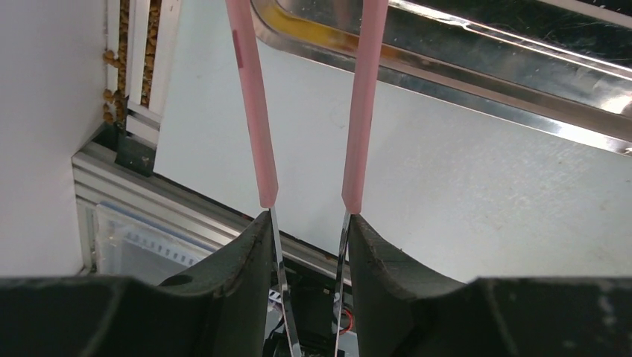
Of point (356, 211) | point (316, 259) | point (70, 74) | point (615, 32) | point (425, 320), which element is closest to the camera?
point (425, 320)

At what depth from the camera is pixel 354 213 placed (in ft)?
0.441

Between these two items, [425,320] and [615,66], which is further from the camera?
[615,66]

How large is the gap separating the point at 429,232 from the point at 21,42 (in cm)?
34.4

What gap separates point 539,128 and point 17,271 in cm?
48.3

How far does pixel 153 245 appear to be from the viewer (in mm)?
419

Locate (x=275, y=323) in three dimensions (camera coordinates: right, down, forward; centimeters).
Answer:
(-5.1, 17.2, 38.0)

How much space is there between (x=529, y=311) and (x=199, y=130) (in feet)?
0.913

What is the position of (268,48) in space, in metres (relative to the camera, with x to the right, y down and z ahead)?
(-0.033, -0.088, 0.215)

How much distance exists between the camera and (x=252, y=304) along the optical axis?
0.085 metres

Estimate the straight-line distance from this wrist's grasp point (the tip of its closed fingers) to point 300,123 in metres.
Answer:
0.119

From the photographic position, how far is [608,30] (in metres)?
0.171

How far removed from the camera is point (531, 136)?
0.726ft

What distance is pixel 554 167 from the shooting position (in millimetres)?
234

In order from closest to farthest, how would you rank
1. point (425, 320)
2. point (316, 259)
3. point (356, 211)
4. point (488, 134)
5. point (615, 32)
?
point (425, 320) → point (356, 211) → point (615, 32) → point (488, 134) → point (316, 259)

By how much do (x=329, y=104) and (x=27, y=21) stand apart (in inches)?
7.87

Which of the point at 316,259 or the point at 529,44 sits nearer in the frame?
the point at 529,44

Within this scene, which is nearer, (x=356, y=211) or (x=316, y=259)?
(x=356, y=211)

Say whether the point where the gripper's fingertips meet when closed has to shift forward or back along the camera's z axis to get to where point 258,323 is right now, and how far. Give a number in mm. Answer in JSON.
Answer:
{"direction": "back", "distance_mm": 55}

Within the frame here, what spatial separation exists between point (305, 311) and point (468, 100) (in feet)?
0.934

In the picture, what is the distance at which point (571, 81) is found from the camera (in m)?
0.191

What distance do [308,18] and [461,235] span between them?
233 millimetres

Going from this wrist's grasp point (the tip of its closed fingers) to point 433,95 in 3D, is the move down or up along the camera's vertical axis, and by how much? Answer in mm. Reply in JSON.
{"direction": "up", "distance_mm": 71}

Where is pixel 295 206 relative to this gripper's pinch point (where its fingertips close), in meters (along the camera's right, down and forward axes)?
(-0.020, 0.009, 0.170)

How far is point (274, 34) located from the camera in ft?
0.647

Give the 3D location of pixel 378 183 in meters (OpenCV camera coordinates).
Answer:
(0.052, 0.003, 0.278)

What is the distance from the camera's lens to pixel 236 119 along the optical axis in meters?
0.260
